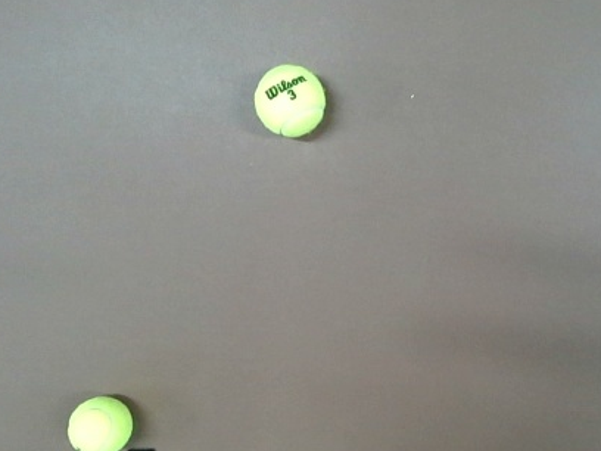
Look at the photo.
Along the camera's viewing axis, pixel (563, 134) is 22.8 inches out.
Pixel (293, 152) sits 24.6 inches from the camera.
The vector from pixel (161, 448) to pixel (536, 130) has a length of 22.4 inches.
